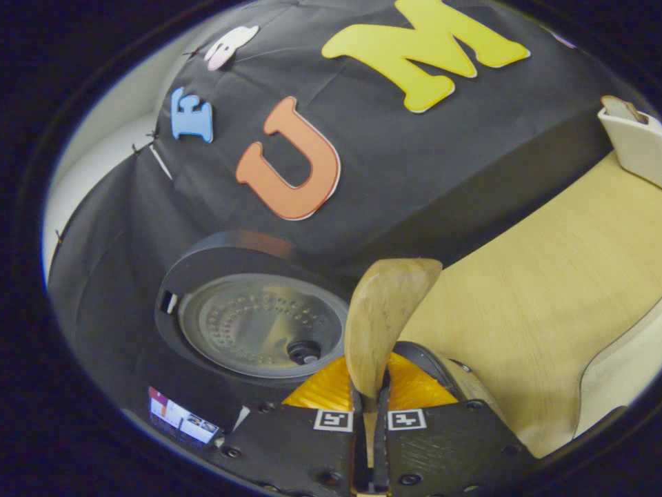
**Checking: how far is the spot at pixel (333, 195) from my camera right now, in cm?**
approximately 54.4 centimeters

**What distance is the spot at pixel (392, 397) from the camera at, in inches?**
approximately 3.0 inches

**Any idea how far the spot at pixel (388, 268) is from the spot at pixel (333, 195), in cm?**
approximately 48.5 centimeters

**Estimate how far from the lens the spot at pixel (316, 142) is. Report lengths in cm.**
approximately 47.6 centimeters

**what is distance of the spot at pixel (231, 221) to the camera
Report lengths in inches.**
approximately 28.4 inches

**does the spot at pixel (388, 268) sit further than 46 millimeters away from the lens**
yes

